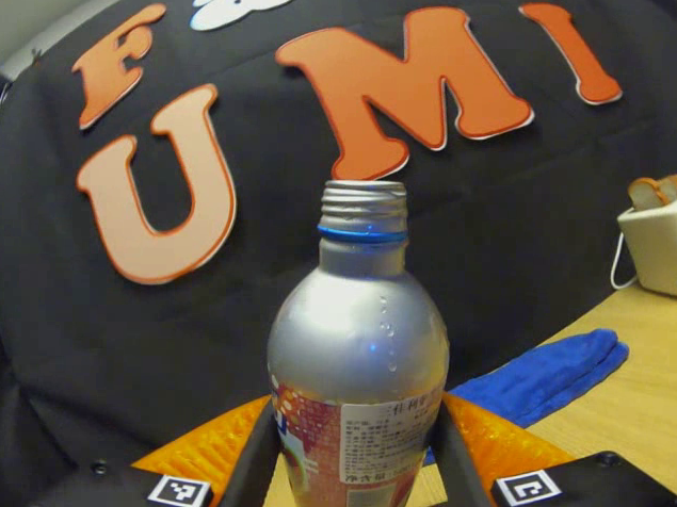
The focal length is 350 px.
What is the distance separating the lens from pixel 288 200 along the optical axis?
15.11 inches

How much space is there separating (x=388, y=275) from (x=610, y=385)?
321 millimetres

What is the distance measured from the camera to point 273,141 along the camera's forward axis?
386 mm

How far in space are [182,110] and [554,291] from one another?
1.925 feet

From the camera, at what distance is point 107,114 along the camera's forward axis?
421mm

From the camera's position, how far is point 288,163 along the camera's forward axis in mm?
385

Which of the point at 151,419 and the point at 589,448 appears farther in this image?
the point at 151,419

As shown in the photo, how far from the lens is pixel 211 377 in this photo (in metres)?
0.382

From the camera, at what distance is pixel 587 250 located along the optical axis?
40.7 centimetres

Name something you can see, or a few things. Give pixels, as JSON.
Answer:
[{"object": "water bottle", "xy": [357, 362]}]

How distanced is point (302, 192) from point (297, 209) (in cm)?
2.3

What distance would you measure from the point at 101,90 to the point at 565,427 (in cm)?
84.1

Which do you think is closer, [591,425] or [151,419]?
[591,425]

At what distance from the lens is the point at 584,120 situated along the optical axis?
1.329 feet

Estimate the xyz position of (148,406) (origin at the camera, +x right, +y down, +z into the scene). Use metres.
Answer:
(-0.263, 0.240, 0.375)

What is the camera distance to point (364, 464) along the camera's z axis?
0.304 feet

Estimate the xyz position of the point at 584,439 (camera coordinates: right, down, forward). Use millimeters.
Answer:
(204, 177, 187)

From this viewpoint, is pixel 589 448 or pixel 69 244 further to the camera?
pixel 69 244
